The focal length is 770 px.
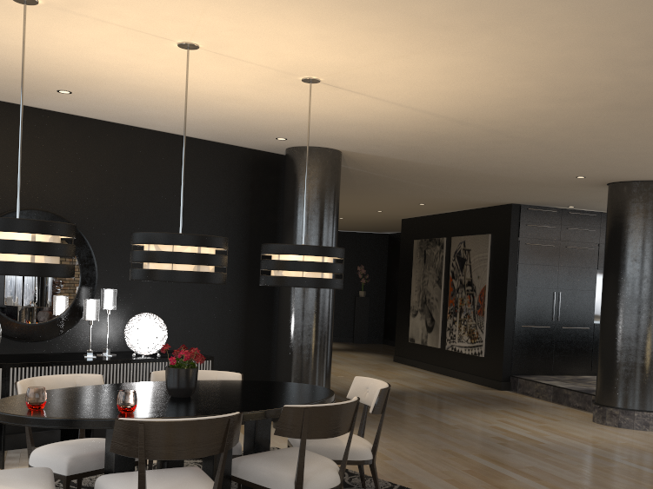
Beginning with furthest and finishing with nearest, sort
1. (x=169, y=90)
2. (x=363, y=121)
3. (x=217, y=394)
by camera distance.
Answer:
(x=363, y=121) > (x=169, y=90) > (x=217, y=394)

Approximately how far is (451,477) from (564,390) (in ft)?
15.3

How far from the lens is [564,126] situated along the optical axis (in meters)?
5.95

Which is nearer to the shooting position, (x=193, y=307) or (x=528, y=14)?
(x=528, y=14)

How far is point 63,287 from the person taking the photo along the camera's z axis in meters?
6.34

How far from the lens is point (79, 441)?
448 cm

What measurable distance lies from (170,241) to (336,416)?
4.22 feet

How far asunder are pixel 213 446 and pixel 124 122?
12.7 ft

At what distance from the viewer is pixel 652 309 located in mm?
8306

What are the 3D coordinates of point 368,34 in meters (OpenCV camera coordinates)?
(0.21, -1.07, 4.04)

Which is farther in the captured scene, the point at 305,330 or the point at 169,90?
the point at 305,330

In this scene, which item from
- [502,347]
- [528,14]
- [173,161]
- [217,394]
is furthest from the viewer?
[502,347]

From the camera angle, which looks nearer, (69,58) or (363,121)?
(69,58)

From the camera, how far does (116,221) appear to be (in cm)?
668

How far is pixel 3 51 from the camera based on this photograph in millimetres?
4707

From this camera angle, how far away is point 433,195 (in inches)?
425

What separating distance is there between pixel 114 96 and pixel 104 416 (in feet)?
9.52

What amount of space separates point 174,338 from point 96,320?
2.55ft

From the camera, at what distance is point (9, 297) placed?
6.04 metres

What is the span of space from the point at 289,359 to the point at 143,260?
341cm

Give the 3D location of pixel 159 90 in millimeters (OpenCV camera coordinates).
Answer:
(-1165, -1067, 5480)

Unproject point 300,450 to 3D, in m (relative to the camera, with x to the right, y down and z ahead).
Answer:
(-0.14, 1.09, 3.99)

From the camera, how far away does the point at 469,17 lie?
372cm
